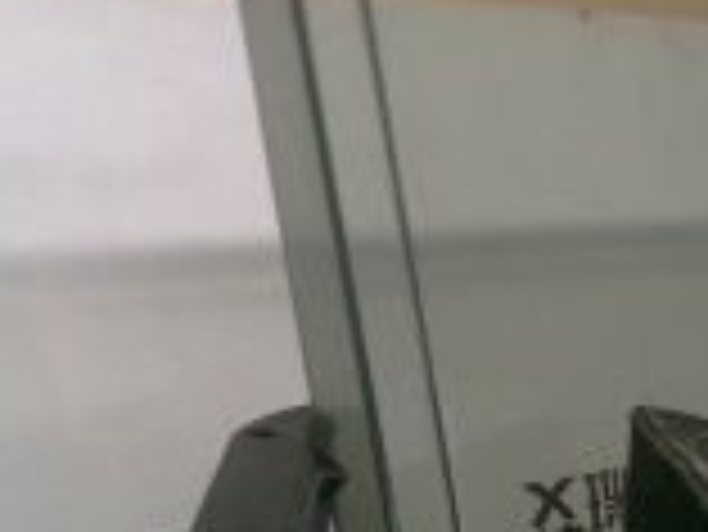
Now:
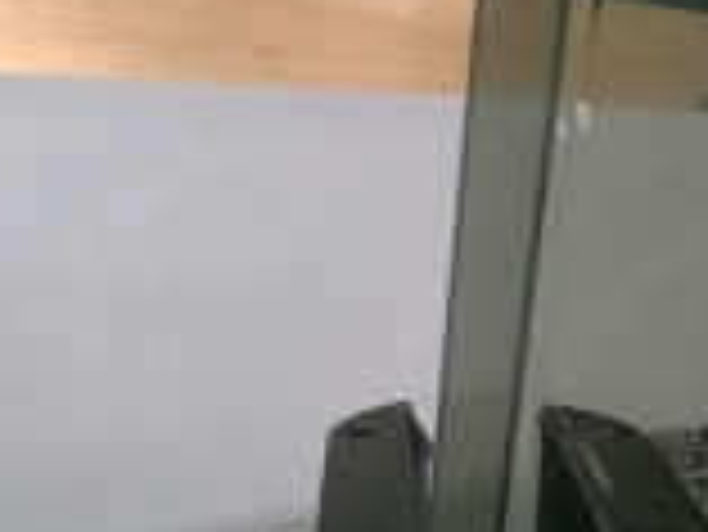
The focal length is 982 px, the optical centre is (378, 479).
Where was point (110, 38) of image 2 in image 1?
out of view
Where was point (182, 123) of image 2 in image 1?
[191, 37]
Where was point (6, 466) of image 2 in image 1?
out of view
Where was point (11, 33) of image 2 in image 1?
out of view
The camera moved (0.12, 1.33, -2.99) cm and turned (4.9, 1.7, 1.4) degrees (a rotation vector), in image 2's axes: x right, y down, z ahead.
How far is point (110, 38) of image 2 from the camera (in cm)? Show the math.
Same point in image 1: out of view, so can't triangulate
Depth ≈ 27.1 cm
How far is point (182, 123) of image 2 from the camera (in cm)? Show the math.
Same point in image 1: (191, 37)
Lens distortion: small
Corrected for the turn = (191, 37) rotated by (-4.9, -1.7, -1.4) degrees = (158, 137)
Parallax in x = 158 - 182 = -24 px
Pixels from centre = 158 - 378 = -220 px
Depth = (focal length · move right - pixels from centre · move ahead) / parallax = (982 · 0.12 - (-220) · (-2.99)) / (-24) = (117.84 - 657.8) / (-24) = -539.96 / (-24) = 22.5 cm
